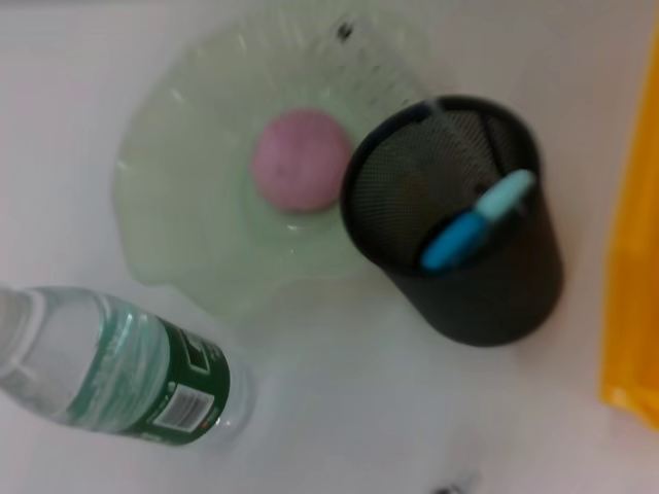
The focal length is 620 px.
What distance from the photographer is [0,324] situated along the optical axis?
0.228 m

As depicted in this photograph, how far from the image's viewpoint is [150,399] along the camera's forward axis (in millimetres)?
282

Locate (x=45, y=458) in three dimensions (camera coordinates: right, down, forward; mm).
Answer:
(-182, 132, 394)

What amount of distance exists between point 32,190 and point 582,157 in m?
0.421

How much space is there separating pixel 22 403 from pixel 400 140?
0.641 ft

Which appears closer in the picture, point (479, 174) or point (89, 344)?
point (89, 344)

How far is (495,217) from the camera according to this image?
224 millimetres

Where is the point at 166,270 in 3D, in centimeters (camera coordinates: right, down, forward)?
(-10.1, 1.3, 37.1)

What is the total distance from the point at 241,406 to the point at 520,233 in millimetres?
193

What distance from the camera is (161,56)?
0.529m

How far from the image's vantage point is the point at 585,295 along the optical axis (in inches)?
12.22

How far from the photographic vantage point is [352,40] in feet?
1.373

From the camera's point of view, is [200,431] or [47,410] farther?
[200,431]

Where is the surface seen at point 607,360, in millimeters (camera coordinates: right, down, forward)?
(96, 40, 223)

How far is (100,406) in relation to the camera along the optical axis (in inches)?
10.50

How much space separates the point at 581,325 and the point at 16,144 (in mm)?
488

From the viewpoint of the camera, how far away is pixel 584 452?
28.2cm

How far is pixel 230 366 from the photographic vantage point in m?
0.340

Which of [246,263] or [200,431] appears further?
[246,263]

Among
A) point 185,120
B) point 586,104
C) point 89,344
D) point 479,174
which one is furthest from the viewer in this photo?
point 185,120

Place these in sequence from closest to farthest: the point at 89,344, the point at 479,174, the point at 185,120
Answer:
the point at 89,344 → the point at 479,174 → the point at 185,120

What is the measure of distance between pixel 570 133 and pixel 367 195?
14.5 cm

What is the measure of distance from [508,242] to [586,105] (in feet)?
0.558
